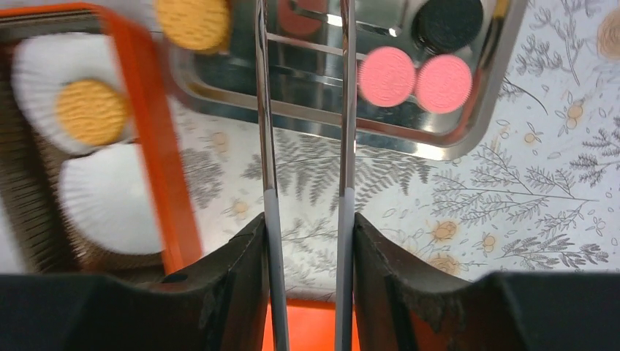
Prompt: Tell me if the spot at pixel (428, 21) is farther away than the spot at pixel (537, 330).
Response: Yep.

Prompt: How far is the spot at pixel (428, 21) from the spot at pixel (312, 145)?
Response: Around 12.6 cm.

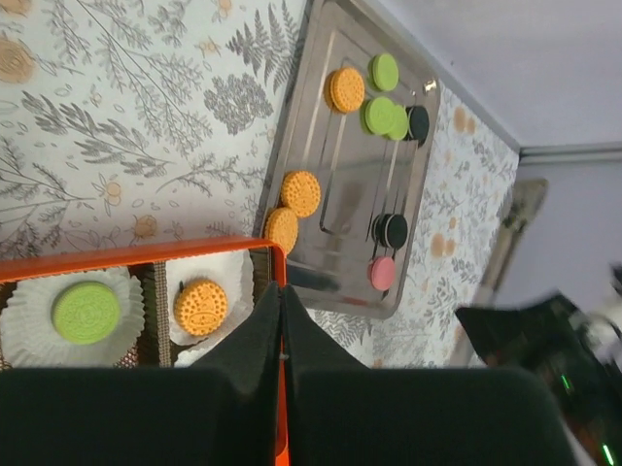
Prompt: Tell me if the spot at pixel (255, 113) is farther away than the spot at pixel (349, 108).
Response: Nope.

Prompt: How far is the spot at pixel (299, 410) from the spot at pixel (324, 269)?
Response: Around 43.7 cm.

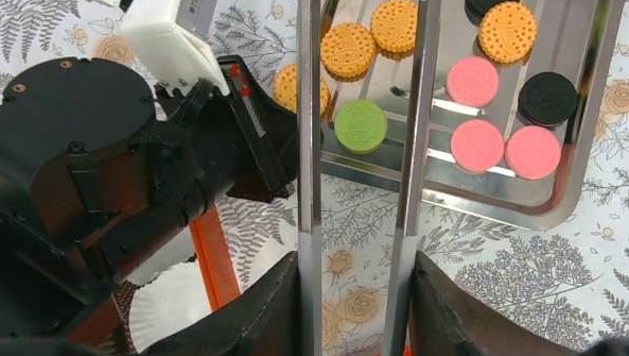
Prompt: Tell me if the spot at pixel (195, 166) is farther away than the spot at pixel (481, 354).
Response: Yep.

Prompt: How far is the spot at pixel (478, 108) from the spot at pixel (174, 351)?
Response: Around 36.5 cm.

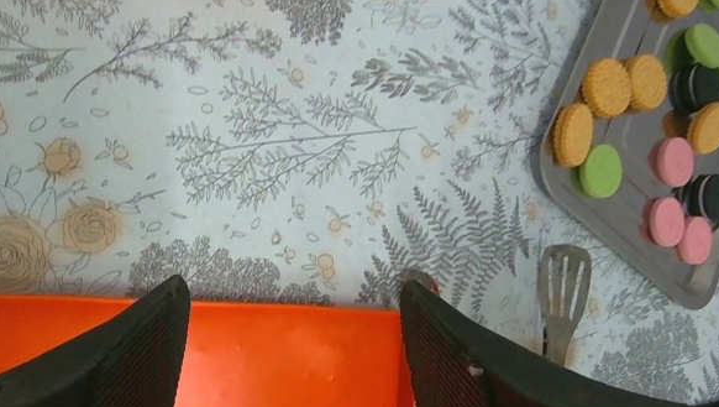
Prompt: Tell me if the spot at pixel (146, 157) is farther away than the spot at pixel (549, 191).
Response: Nope.

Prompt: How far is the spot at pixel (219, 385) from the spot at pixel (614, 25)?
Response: Around 43.7 cm.

